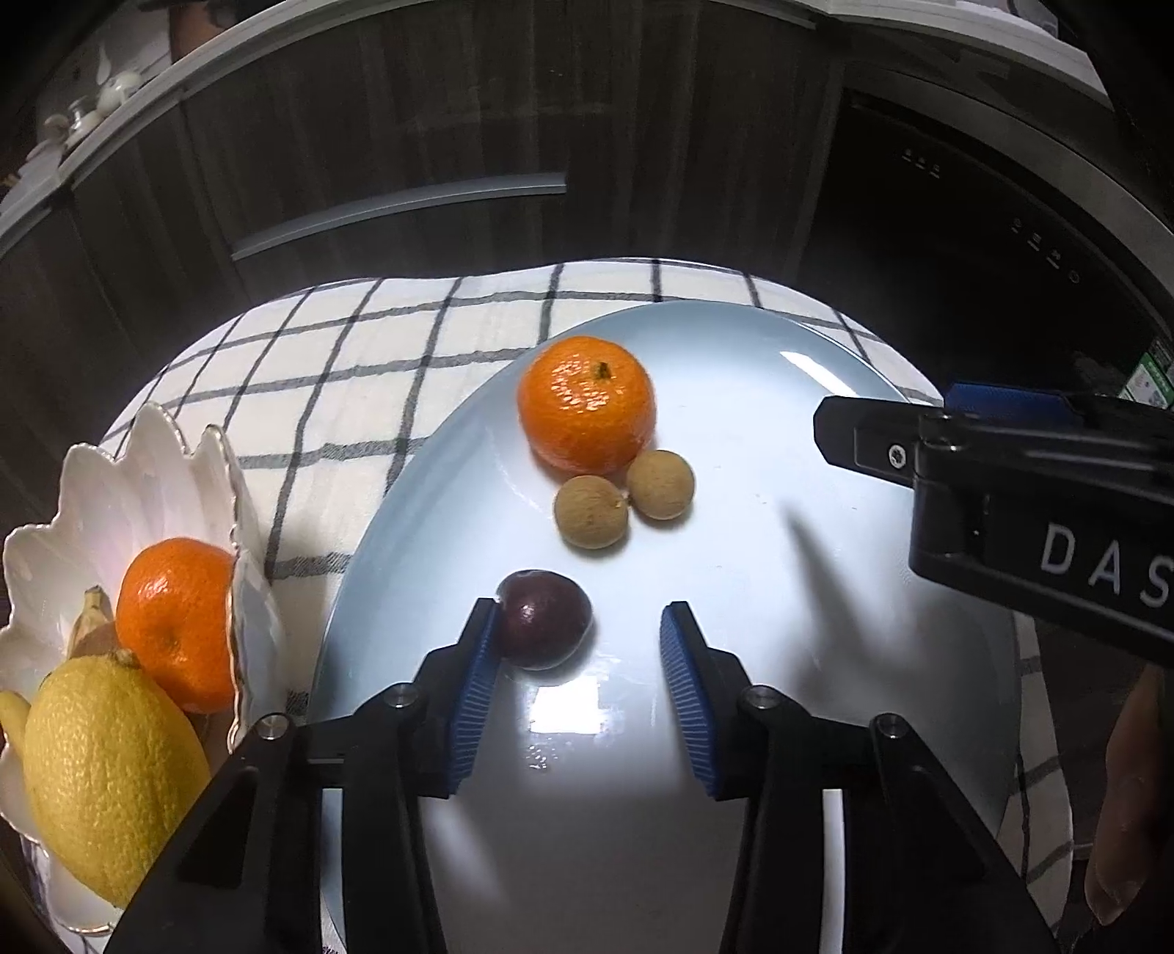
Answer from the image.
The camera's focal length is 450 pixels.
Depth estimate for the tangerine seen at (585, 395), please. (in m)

Roughly 0.136m from the viewpoint.

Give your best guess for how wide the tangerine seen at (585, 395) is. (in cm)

Roughly 4.4cm.

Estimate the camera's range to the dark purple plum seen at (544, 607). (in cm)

11.5cm, roughly.

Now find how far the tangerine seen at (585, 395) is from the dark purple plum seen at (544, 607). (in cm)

I get 6.5cm.

